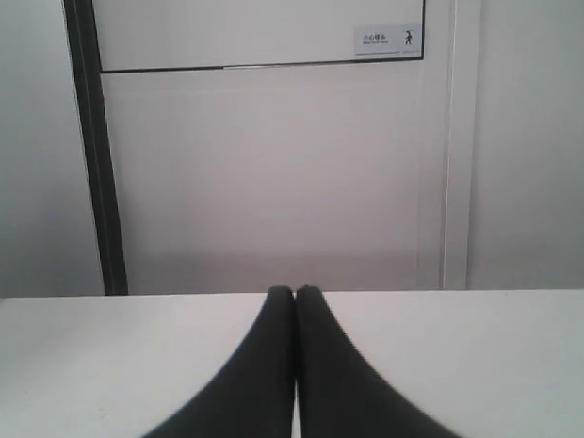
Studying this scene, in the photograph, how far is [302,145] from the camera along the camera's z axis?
3.634 feet

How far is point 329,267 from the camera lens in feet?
3.882

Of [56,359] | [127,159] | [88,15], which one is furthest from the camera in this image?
[127,159]

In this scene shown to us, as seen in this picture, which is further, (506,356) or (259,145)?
(259,145)

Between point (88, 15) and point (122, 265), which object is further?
point (122, 265)

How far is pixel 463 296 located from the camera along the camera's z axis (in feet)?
2.390

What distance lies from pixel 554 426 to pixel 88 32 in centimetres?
108.6

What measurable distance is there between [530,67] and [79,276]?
1132 millimetres

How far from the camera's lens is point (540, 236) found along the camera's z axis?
3.736ft

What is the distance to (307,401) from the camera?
7.4 cm

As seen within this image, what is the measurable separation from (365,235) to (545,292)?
48.8 centimetres

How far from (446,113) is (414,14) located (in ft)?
0.767

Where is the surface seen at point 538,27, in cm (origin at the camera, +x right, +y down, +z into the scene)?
(54.0, -42.0, 101.4)

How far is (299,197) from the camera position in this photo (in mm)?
1141

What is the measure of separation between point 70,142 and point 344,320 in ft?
2.382

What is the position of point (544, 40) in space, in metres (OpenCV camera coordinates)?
(0.557, -0.393, 1.020)

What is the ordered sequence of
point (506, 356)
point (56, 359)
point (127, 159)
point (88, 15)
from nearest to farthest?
point (506, 356)
point (56, 359)
point (88, 15)
point (127, 159)

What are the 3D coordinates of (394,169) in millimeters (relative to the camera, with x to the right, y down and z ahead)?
(246, -120, 1114)

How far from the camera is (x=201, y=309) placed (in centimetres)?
73.6

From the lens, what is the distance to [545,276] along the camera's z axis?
1162mm

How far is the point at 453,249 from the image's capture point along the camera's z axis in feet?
3.808

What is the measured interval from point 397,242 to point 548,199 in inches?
14.29

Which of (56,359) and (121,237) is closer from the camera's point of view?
(56,359)
